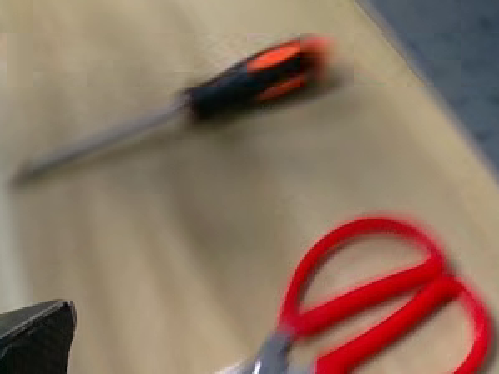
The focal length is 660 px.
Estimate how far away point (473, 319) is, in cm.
29.0
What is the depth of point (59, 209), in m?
0.33
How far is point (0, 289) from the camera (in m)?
0.31
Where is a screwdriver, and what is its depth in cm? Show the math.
Position in the image: (286, 69)
Edge pixels: (19, 170), (328, 52)
Apparent span = sqrt((328 - 19)^2 + (170 - 52)^2) = 331 px
Actual span: about 18.1 cm
Distance = focal length * actual span / apparent span = 660 * 18.1 / 331 = 36.1 cm
